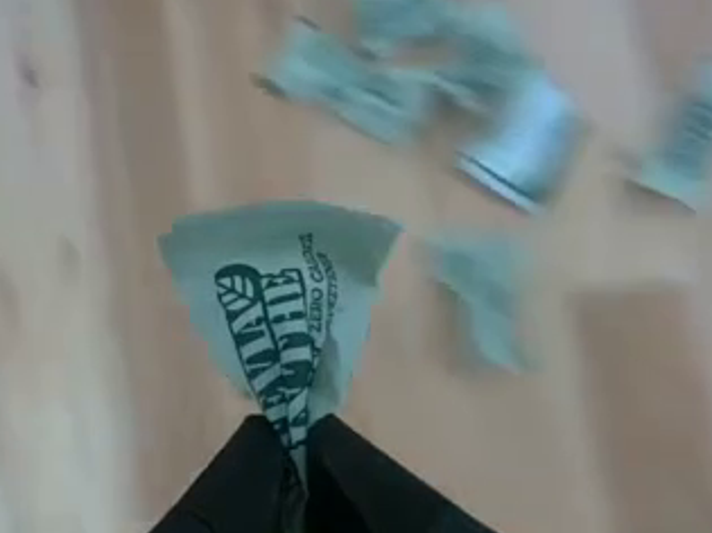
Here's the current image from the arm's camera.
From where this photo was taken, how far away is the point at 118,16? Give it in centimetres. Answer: Approx. 28.4 cm.
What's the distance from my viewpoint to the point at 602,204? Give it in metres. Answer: Approx. 0.300 m.
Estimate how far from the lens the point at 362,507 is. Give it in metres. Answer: Approx. 0.074 m.
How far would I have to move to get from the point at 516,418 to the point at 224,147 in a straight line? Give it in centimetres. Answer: Approx. 14.8 cm.
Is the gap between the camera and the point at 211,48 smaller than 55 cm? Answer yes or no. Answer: Yes.
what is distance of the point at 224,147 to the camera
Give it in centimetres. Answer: Approx. 27.9 cm.
